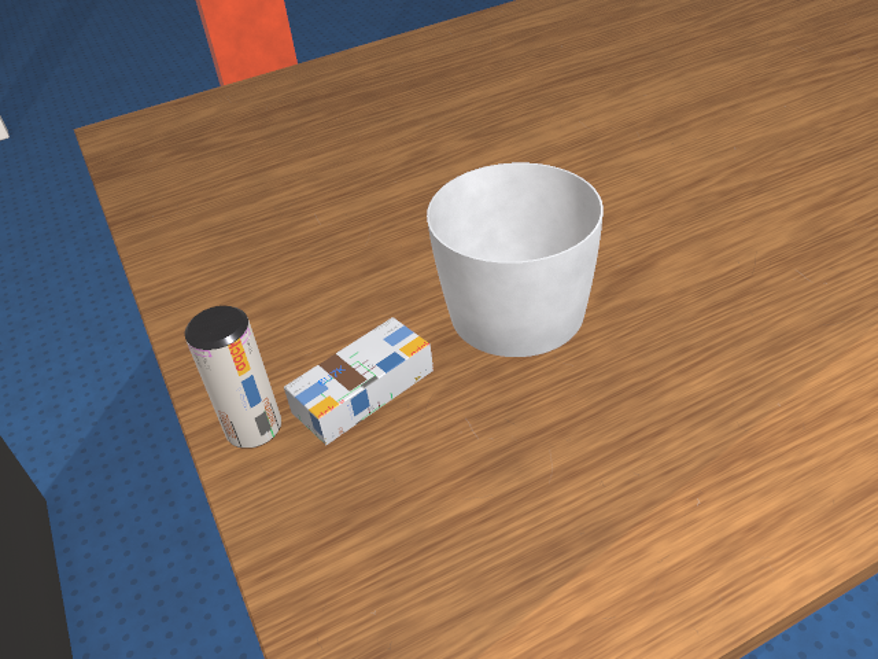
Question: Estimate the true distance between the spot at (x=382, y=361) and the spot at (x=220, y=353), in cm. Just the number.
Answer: 16.0

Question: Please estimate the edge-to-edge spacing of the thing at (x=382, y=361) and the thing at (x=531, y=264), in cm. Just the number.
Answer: 4.4

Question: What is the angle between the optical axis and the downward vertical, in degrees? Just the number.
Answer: 48

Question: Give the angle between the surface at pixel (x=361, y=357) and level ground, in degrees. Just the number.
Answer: 0

